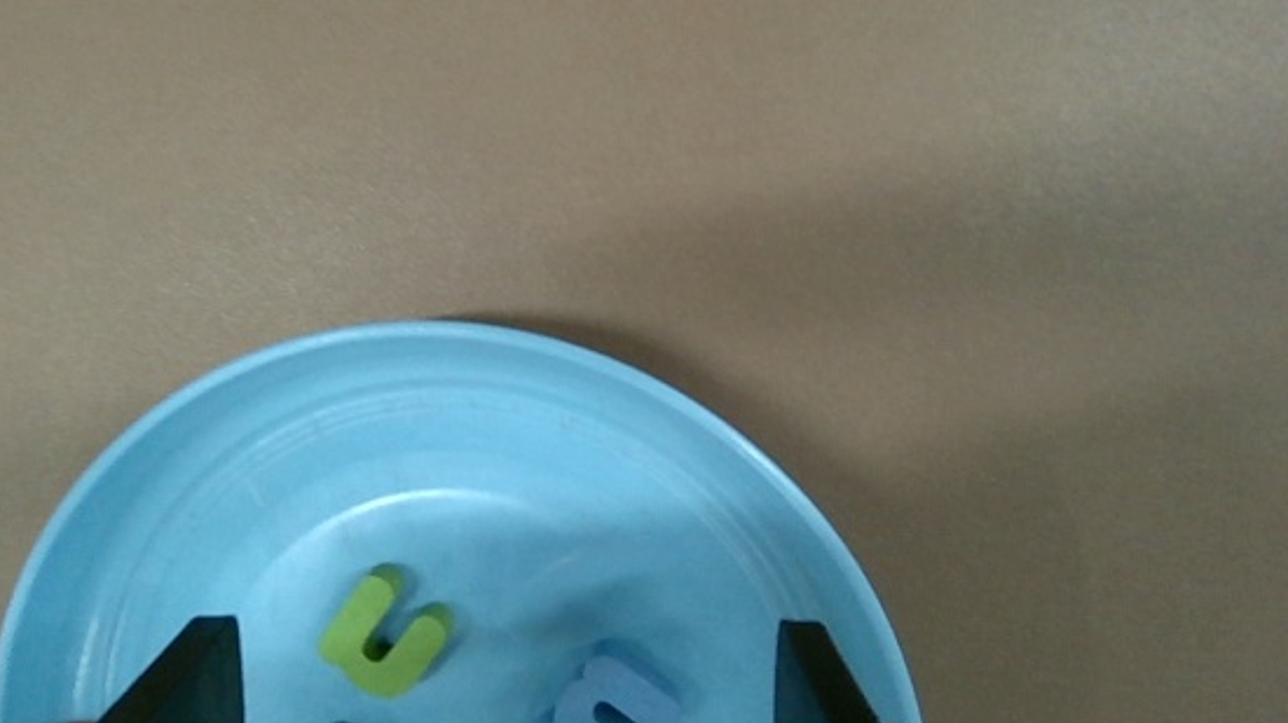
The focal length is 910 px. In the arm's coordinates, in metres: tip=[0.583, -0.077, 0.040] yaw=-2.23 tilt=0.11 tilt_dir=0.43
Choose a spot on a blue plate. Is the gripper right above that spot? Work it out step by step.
Blue plate: at (553, 494)
Spot straight below the gripper: (537, 597)
Offset right in the picture ≈ 0.004 m
Offset up in the picture ≈ 0.024 m
Picture right, in the arm's axes = (cos(yaw), sin(yaw)) = (cos(-2.23), sin(-2.23)) = (-0.612, -0.790)
Picture up, in the arm's axes = (-sin(yaw), cos(yaw)) = (0.790, -0.612)
Move = offset right · picture right + offset up · picture up = 0.004 · (-0.612, -0.790) + 0.024 · (0.790, -0.612) = (0.017, -0.018) m
New position = tip + move = (0.583, -0.077) + (0.017, -0.018) = (0.600, -0.095) m
Length of the move = √(0.017² + (-0.018)²) = 0.025 m
Lined up (within 0.02 m)? 0.025 ≥ 0.02, so no
